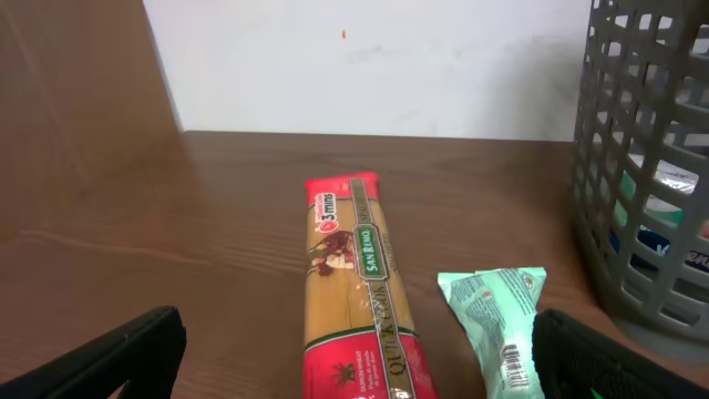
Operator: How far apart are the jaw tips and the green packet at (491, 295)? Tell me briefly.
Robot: 7.7 in.
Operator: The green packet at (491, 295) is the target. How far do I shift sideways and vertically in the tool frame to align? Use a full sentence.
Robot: The gripper should go 3.9 in to the right and 4.1 in down.
